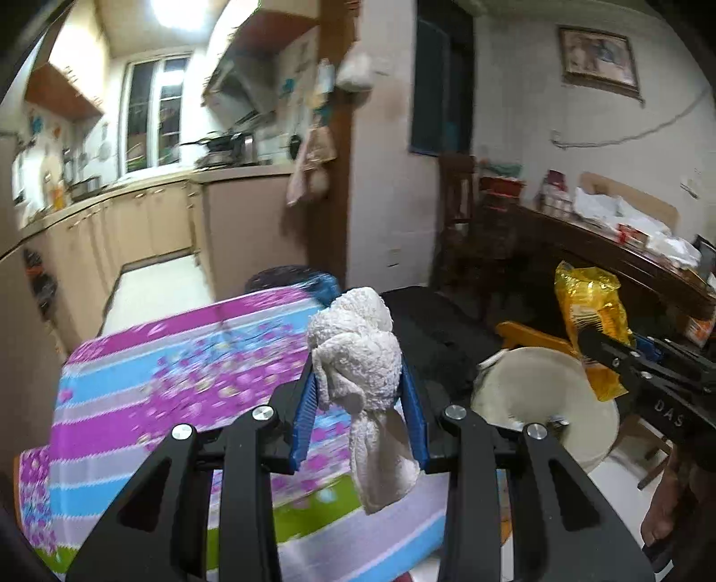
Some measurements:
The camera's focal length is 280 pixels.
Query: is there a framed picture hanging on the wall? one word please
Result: yes
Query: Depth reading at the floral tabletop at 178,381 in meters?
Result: roughly 0.34 m
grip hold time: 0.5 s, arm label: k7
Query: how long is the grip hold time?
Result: the grip hold time is 0.5 s.
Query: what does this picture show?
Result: a gripper holds up a white cloth over a table with a striped floral cover, with a kitchen and a cluttered wooden table in the background.
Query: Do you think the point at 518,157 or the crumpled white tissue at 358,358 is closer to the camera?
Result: the crumpled white tissue at 358,358
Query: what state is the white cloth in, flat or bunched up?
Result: bunched up and hanging
